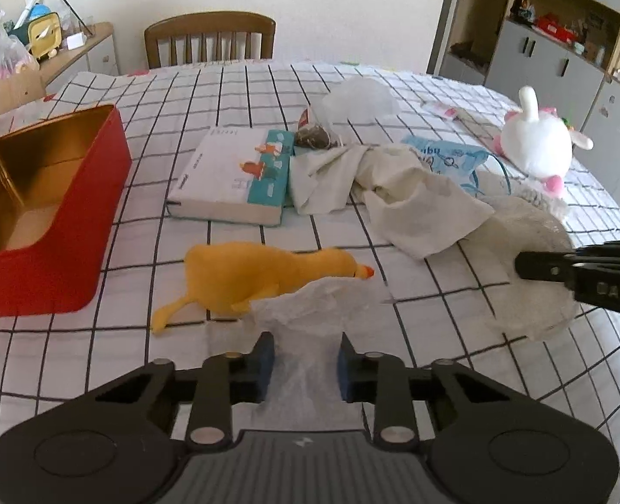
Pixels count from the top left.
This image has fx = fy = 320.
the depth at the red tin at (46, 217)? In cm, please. 22.5 centimetres
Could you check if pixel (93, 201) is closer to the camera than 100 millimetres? nope
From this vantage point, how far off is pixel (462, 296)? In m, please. 0.209 metres
